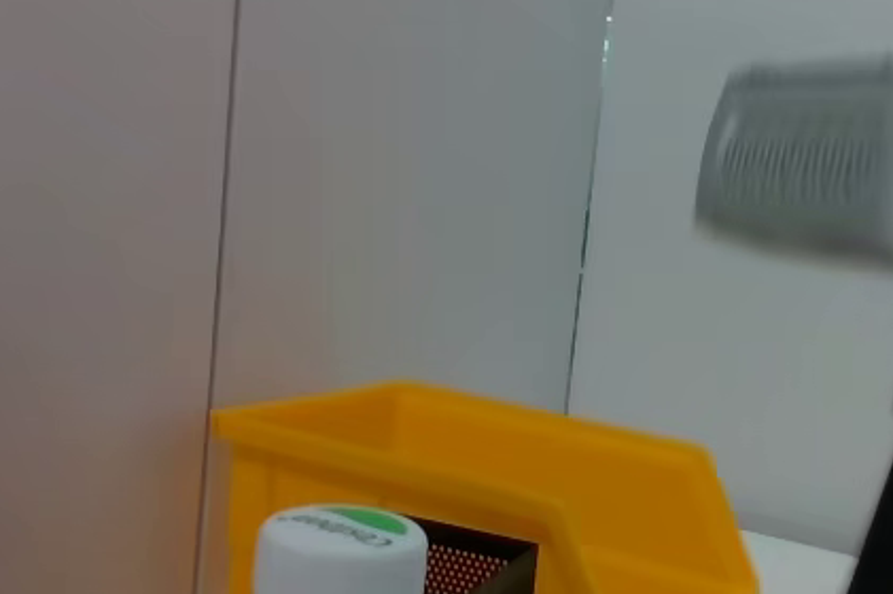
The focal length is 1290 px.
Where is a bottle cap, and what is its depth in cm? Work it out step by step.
Location: (338, 567)
Endpoints: (254, 569), (423, 584)
Span in the image = sqrt((423 - 254)^2 + (584 - 569)^2) = 170 px
Physical span ≈ 3.1 cm
Depth = focal length * physical span / span in the image = 1290 * 3.1 / 170 = 23.5 cm
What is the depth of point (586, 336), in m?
0.989
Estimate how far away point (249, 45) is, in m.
0.603
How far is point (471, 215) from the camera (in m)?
0.816
